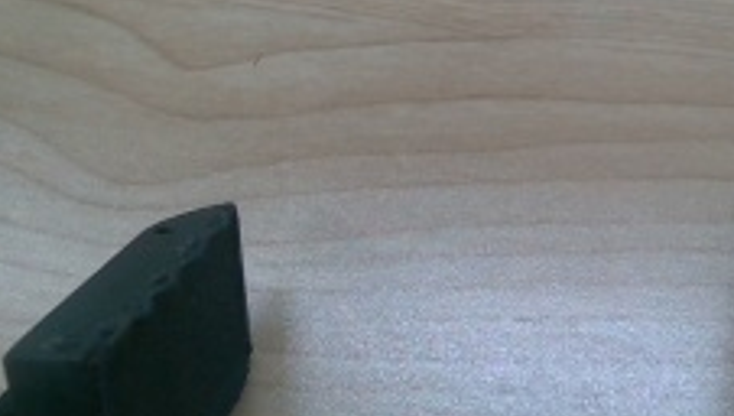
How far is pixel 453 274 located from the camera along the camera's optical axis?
0.110m

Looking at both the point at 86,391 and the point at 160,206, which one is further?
the point at 160,206

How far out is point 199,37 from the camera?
0.454ft

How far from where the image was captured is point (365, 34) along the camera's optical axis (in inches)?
5.30

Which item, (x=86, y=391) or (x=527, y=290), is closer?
(x=86, y=391)

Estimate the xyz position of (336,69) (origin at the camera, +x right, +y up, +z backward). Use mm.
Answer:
(-5, 25, -131)

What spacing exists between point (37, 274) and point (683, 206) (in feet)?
0.341

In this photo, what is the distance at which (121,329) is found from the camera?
0.066 m

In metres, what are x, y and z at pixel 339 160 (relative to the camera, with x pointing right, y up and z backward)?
(-0.004, 0.008, -0.122)

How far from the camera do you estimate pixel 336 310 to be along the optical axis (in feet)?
0.359

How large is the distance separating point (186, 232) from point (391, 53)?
0.062 meters

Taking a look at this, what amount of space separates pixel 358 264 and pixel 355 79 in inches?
1.44

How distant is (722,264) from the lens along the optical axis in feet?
0.345

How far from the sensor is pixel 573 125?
0.394 feet

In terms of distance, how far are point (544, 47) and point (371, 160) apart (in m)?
0.040

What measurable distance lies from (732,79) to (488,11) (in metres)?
0.047

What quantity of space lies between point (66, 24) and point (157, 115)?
1.21 inches

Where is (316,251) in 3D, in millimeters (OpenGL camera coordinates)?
(-8, -7, -115)

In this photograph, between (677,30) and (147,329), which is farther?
(677,30)

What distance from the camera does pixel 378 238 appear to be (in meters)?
0.114

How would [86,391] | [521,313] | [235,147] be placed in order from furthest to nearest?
[235,147], [521,313], [86,391]

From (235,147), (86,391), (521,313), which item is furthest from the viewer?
(235,147)

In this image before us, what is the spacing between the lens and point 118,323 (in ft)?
0.221
